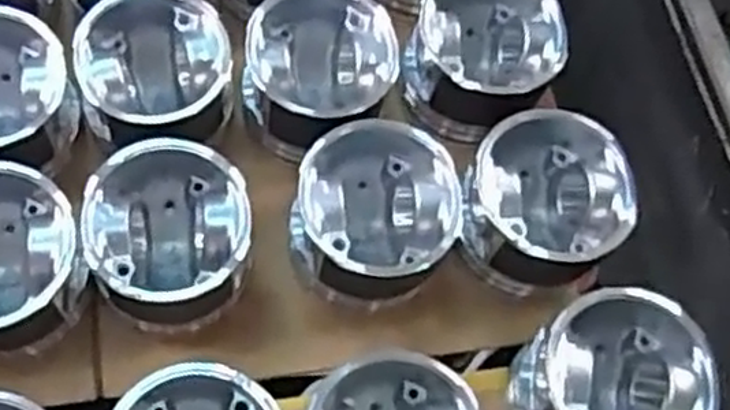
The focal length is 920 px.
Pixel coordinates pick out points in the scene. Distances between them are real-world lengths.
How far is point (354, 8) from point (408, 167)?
0.419ft

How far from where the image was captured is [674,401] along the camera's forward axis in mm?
623

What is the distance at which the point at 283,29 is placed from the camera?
707 mm

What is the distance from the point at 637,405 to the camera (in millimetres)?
643

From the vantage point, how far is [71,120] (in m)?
0.668

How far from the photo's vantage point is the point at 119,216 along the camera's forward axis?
1.995 ft

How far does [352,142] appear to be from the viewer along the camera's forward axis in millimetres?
648

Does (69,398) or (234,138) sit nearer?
(69,398)

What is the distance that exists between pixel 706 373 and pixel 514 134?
0.693ft

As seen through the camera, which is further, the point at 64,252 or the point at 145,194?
the point at 145,194

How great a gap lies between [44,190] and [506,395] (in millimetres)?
364

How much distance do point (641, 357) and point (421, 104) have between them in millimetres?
243

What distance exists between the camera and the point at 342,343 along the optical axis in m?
0.681

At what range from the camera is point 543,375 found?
0.634m

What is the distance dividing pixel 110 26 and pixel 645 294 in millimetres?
429

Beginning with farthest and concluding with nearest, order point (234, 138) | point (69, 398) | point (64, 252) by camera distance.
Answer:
1. point (234, 138)
2. point (69, 398)
3. point (64, 252)

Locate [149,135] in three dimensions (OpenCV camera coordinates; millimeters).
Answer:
(-150, -48, 630)

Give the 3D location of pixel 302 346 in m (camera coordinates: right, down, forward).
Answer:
(-0.046, 0.104, 0.682)

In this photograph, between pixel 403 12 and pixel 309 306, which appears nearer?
pixel 309 306

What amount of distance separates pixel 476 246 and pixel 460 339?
70mm

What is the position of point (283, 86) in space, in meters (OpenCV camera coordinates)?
(-0.061, -0.088, 0.679)

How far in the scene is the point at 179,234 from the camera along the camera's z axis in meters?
0.663

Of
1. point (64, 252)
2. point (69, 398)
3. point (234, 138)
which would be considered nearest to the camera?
point (64, 252)
